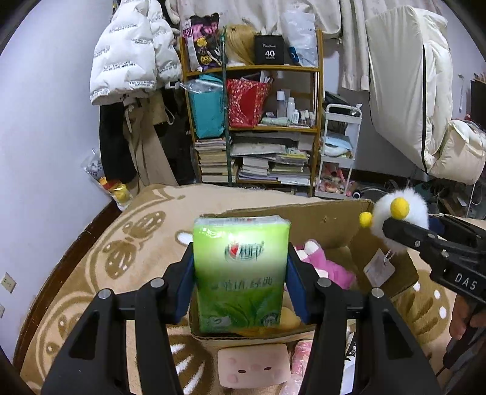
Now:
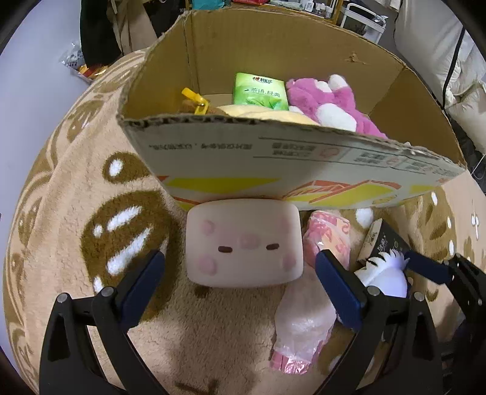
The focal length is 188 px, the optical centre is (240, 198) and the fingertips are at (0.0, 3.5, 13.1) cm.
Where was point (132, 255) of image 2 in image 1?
[179, 371]
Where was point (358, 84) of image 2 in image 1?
[332, 232]
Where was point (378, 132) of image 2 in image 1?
[344, 275]
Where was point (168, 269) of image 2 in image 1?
[204, 379]
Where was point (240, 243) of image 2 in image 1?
[250, 368]
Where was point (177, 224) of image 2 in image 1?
[209, 354]
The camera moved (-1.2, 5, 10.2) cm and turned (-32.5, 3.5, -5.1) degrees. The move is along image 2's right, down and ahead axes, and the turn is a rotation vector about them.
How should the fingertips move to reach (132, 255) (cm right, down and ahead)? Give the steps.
In image 1: (179, 371)
Lens distortion: too large to triangulate
Depth by eye ≈ 13.6 cm
Right of the camera ≈ -9.2 cm
Down from the camera ≈ 4.9 cm
From the fingertips = (right, down, depth) - fingertips = (-9.2, 4.9, 13.6) - (0.0, 3.5, 13.1) = (-9.2, 1.4, 0.5) cm
Between the fingers? no
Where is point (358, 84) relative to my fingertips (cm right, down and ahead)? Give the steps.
In image 1: (332, 232)
Lens distortion: too large to triangulate
Depth by eye ≈ 15.9 cm
Right of the camera ≈ 14.1 cm
Down from the camera ≈ -13.6 cm
From the fingertips = (right, down, depth) - fingertips = (14.1, -13.6, 15.9) - (0.0, 3.5, 13.1) = (14.1, -17.1, 2.8) cm
Between the fingers? no
